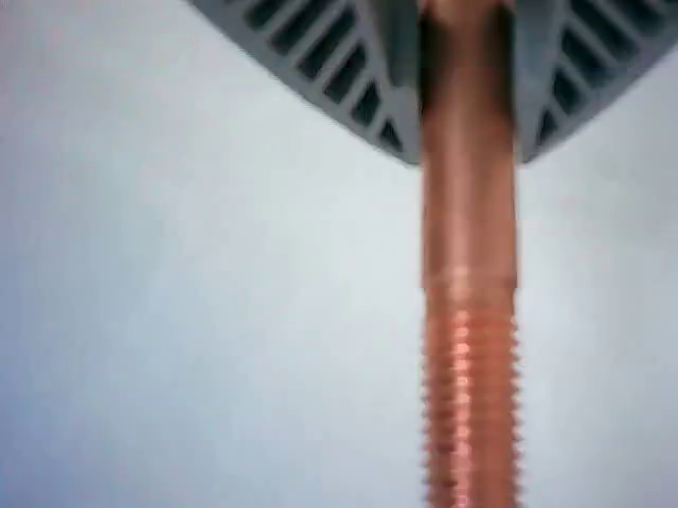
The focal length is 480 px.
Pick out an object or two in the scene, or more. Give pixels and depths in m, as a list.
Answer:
- white sheet (159, 266): 0.166 m

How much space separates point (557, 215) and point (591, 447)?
12.4 centimetres

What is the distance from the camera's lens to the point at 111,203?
155mm

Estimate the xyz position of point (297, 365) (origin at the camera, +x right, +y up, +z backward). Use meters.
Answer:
(-0.012, -0.046, -0.190)

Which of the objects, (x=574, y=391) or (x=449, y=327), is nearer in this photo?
(x=449, y=327)

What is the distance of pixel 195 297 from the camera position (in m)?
0.173

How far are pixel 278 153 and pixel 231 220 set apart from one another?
1.10 inches

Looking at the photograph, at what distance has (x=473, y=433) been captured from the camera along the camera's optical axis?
7.7 centimetres

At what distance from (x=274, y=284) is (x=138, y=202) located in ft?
0.174

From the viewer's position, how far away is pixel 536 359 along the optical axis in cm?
19.4

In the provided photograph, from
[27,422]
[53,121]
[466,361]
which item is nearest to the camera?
[466,361]

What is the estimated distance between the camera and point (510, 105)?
0.282 ft

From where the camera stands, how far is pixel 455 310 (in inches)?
3.20

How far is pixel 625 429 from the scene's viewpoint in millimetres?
217

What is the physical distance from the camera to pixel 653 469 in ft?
0.760

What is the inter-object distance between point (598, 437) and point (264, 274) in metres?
0.170

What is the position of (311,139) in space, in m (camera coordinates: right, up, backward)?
(-0.005, 0.033, -0.148)

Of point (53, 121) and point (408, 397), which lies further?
point (408, 397)
